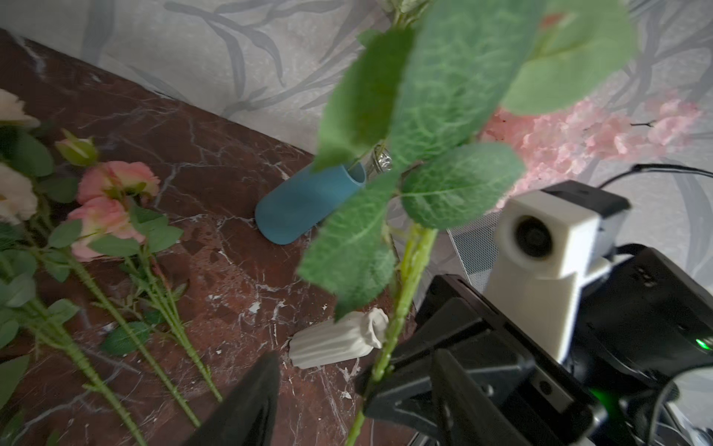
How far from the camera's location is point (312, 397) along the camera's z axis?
426 millimetres

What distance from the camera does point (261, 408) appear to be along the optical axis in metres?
0.079

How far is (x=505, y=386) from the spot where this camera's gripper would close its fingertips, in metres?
0.085

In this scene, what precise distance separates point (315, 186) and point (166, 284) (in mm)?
231

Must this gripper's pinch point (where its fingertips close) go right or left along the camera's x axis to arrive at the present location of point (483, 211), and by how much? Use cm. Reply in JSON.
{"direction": "right", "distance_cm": 4.3}

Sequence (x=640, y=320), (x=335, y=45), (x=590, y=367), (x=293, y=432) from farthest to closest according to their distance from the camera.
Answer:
(x=335, y=45) → (x=293, y=432) → (x=590, y=367) → (x=640, y=320)

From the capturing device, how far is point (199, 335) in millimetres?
339

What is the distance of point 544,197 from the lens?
12.1 centimetres

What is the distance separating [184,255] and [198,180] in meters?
0.129

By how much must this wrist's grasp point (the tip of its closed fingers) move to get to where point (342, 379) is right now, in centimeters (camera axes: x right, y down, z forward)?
(-2.5, 23.8, 39.3)

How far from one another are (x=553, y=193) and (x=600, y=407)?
98 mm

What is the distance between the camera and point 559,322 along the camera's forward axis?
0.422 ft

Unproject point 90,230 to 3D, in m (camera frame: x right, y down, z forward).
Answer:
(-0.280, 0.009, 0.263)

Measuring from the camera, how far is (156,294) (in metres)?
0.307

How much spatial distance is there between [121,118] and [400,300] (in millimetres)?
490

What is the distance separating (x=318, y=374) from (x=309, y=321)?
0.088 meters

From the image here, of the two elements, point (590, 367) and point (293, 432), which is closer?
point (590, 367)

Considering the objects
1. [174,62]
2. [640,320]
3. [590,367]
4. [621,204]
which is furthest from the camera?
[174,62]

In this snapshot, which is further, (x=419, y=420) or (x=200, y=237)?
(x=200, y=237)

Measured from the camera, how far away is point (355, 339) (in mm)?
347

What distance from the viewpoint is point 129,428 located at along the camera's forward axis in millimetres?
259

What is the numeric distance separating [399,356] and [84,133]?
0.467 meters

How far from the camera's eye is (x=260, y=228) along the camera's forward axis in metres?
0.469

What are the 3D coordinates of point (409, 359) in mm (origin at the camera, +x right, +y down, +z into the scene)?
(27, 64, 124)

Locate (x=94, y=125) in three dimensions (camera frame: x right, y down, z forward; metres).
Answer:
(-0.359, -0.124, 0.342)

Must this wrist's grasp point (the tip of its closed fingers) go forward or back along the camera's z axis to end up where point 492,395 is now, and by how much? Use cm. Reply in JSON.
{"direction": "forward", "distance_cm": 3.0}

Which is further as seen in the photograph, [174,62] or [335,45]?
[335,45]
